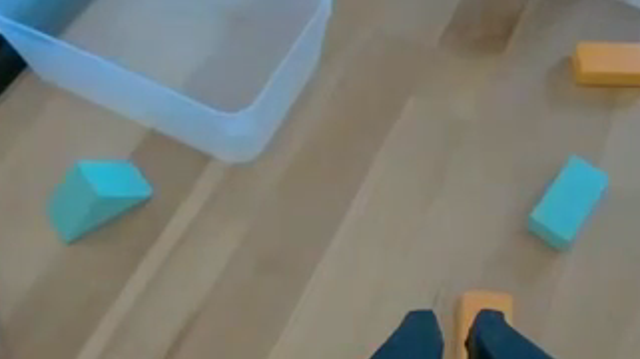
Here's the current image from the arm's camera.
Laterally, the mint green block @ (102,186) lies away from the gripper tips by 18.3 cm to the left.
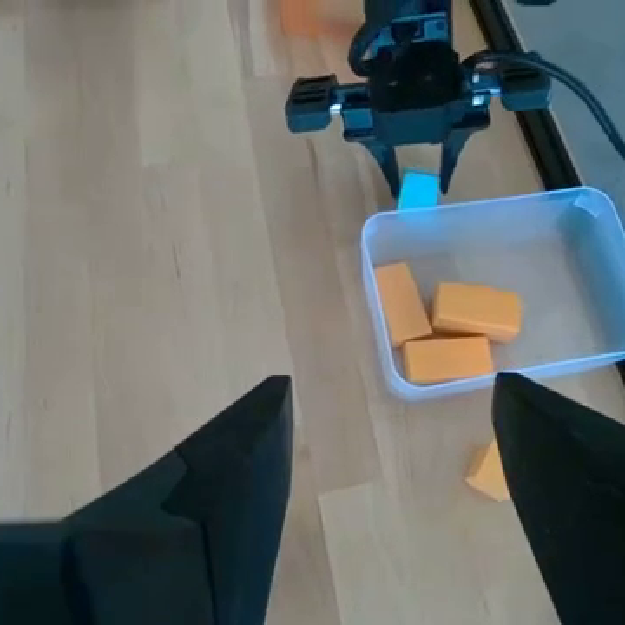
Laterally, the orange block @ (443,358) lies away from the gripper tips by 6.6 cm to the right.
